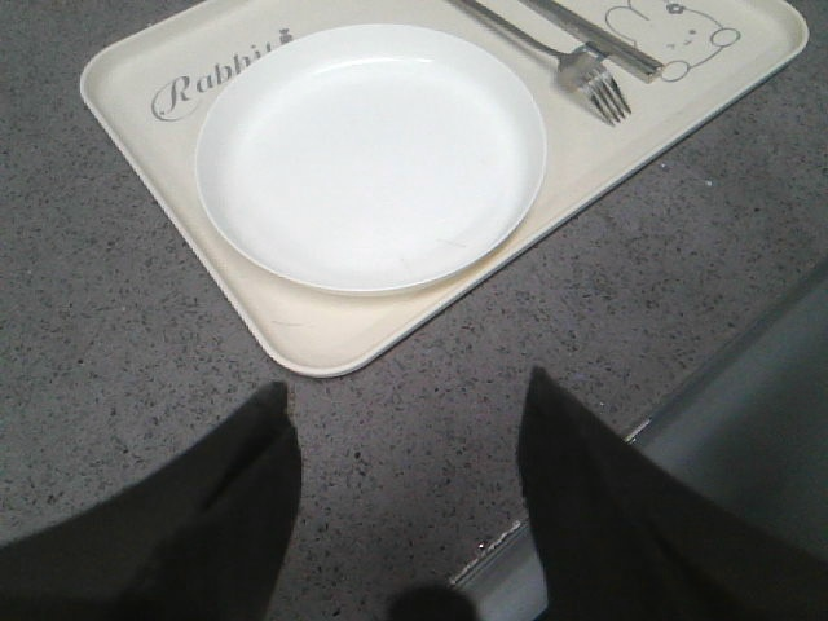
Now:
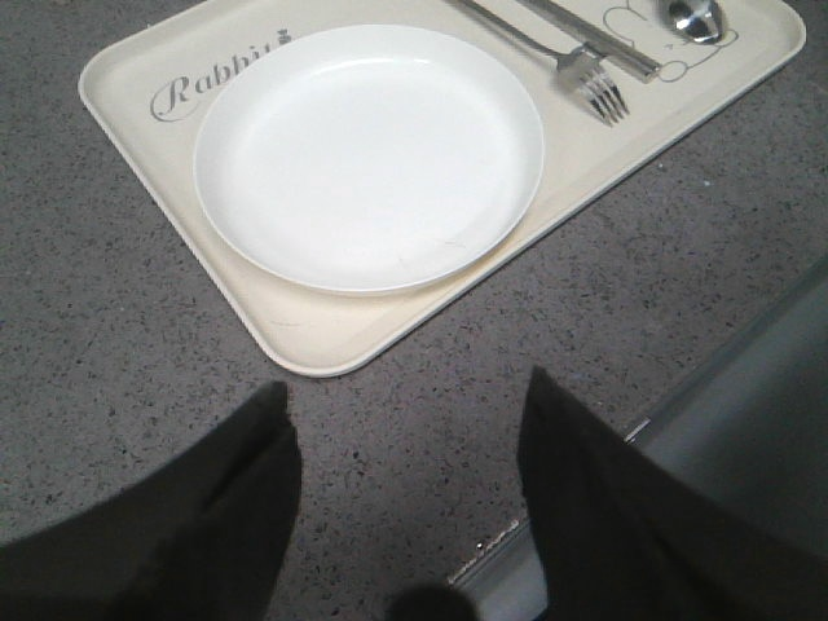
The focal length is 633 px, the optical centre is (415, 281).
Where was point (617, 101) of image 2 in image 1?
[619, 101]
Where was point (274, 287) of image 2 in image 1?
[276, 287]
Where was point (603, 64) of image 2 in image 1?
[605, 63]
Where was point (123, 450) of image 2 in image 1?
[124, 450]
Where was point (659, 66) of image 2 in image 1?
[661, 66]
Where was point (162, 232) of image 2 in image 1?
[163, 231]
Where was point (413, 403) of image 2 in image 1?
[414, 403]
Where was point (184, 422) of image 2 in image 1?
[185, 422]
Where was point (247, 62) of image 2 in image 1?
[248, 62]
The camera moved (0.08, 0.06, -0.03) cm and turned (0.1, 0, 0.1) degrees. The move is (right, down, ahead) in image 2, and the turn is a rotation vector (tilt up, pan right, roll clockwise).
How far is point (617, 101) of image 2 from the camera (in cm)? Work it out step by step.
In image 1: (619, 101)
Lens distortion: small
With the camera's turn undone = (619, 101) rotated by (-0.1, 0, -0.1) degrees = (619, 102)
Parallax in x = 619 − 617 = 2 px, too small to triangulate
Estimated depth ≈ 36.7 cm
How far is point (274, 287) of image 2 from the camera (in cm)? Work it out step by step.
In image 1: (276, 287)
Lens distortion: small
With the camera's turn undone = (276, 287) rotated by (-0.1, 0, -0.1) degrees = (276, 288)
Parallax in x = 276 − 274 = 2 px, too small to triangulate
Estimated depth ≈ 31.3 cm
